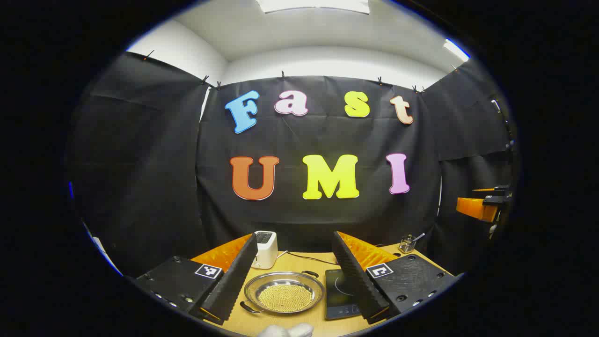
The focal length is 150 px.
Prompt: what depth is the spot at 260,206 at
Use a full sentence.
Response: Relative to the camera, the spot at 260,206 sits at a depth of 81.9 centimetres.

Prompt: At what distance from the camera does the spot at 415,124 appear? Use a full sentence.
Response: The distance from the camera to the spot at 415,124 is 80.7 centimetres.

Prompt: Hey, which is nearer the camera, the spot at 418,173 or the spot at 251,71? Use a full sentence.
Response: Between the spot at 418,173 and the spot at 251,71, the one that comes first in depth is the spot at 418,173.

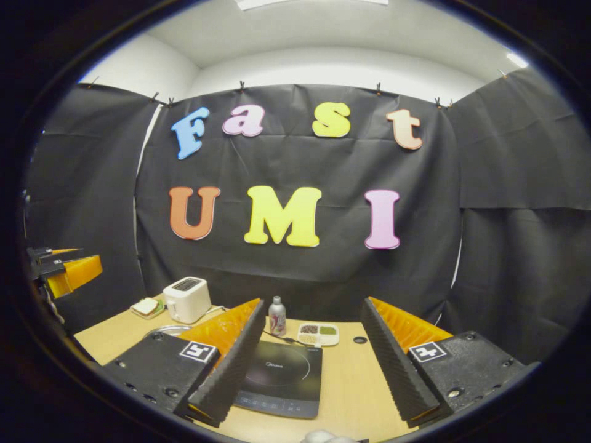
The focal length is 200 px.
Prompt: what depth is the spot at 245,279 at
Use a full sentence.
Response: Relative to the camera, the spot at 245,279 sits at a depth of 79.0 centimetres.

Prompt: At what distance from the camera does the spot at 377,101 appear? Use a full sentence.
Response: The distance from the camera to the spot at 377,101 is 84.3 centimetres.

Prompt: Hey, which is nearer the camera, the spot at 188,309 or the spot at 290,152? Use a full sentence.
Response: Between the spot at 188,309 and the spot at 290,152, the one that comes first in depth is the spot at 188,309.

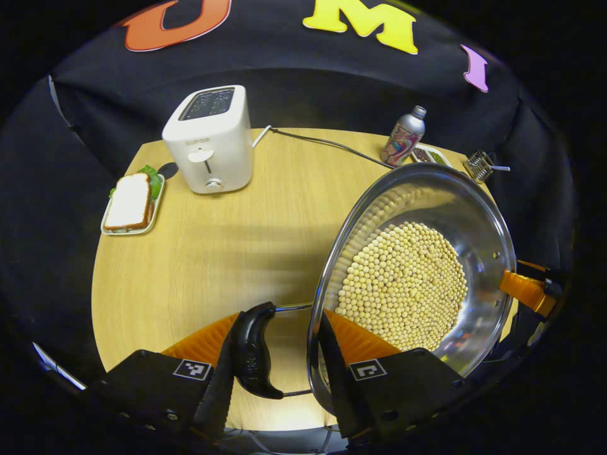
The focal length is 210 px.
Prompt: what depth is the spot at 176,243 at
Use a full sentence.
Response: Relative to the camera, the spot at 176,243 sits at a depth of 28.6 centimetres.

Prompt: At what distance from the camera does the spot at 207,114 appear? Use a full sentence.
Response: The distance from the camera to the spot at 207,114 is 23.0 centimetres.

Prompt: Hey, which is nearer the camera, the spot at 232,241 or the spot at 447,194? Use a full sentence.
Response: Between the spot at 232,241 and the spot at 447,194, the one that comes first in depth is the spot at 447,194.

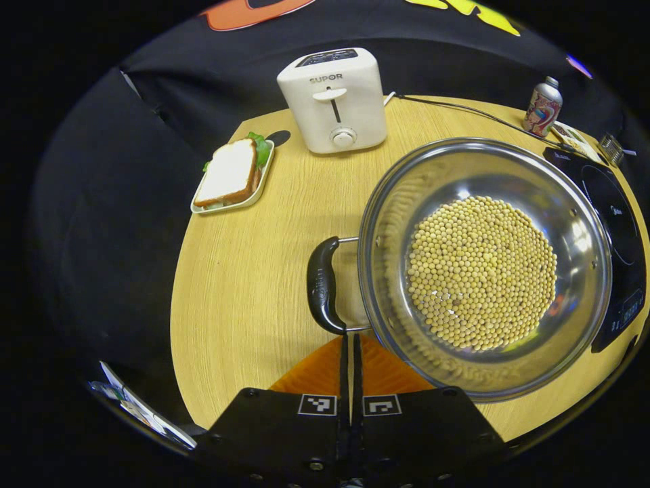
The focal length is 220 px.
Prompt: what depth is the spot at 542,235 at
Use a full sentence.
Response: Relative to the camera, the spot at 542,235 sits at a depth of 15.5 centimetres.

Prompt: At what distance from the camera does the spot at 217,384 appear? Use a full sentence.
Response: The distance from the camera to the spot at 217,384 is 19.2 centimetres.

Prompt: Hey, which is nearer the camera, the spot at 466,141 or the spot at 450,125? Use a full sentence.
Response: Between the spot at 466,141 and the spot at 450,125, the one that comes first in depth is the spot at 466,141.

